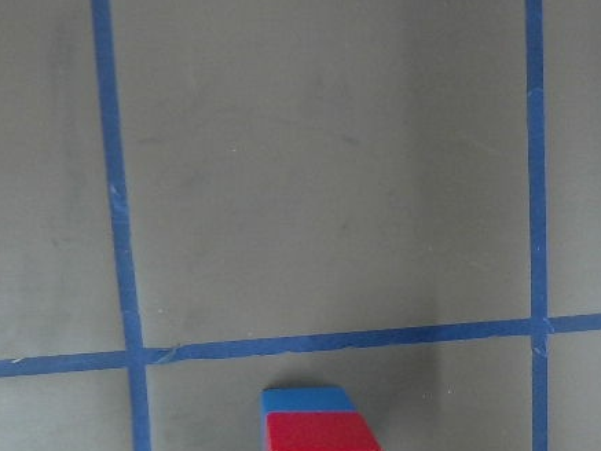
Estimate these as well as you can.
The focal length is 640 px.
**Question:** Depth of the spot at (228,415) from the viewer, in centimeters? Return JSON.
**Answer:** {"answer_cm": 36.4}

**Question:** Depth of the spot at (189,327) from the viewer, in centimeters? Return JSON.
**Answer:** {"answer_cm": 35.8}

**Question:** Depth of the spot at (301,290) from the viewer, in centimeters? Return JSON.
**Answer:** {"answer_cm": 36.4}

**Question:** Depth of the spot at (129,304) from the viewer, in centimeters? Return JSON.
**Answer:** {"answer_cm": 35.4}

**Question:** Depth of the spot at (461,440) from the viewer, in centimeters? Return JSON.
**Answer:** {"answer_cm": 38.1}

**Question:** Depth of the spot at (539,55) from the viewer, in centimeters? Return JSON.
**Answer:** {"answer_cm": 37.0}

